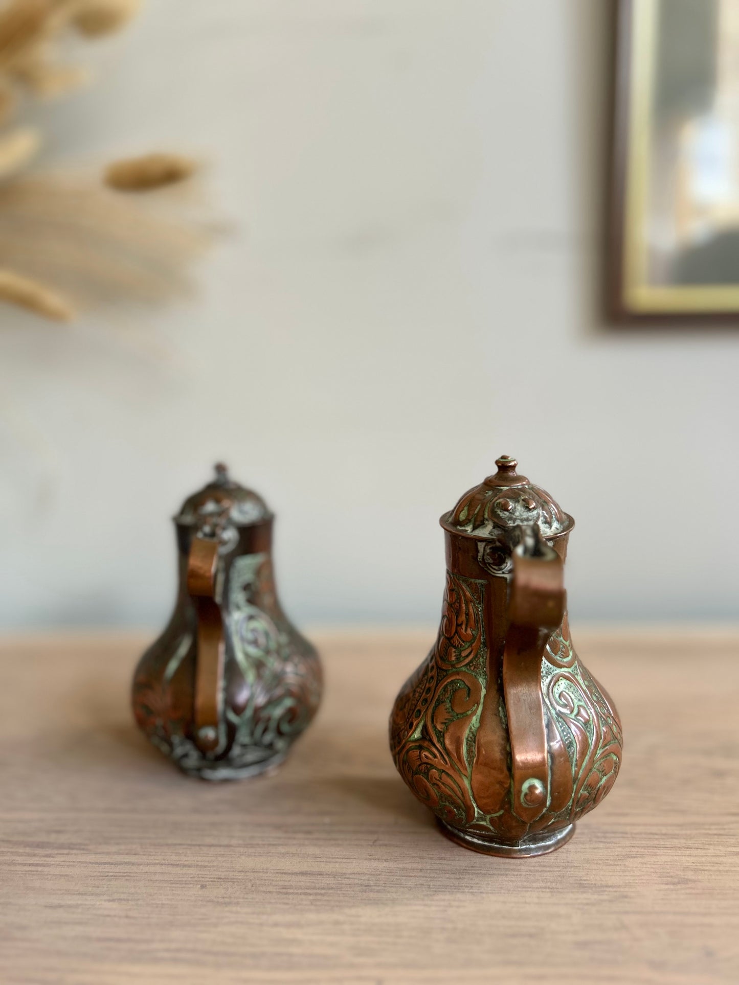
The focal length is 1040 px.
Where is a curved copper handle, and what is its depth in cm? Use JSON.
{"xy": [526, 668], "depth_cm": 34.0}
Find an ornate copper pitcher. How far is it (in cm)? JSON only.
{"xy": [506, 683], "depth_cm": 34.1}
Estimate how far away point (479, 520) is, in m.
0.345
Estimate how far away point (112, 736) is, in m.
0.453
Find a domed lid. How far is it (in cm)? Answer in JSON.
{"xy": [506, 506], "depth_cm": 34.3}
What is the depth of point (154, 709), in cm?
40.4
